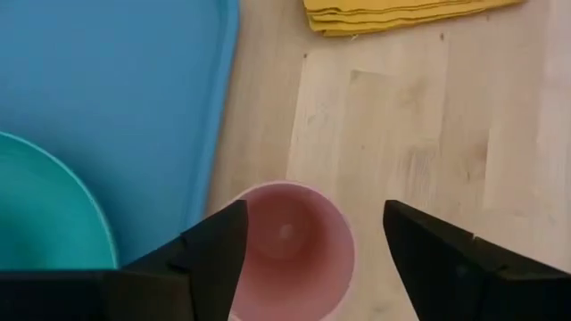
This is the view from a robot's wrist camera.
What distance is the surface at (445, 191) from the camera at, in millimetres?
271 mm
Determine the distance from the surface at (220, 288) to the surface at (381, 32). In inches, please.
11.1 in
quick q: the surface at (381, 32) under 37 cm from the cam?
yep
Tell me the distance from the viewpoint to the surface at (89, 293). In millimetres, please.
35 mm
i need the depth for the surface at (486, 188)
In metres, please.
0.274 m
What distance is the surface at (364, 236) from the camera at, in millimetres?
264 mm
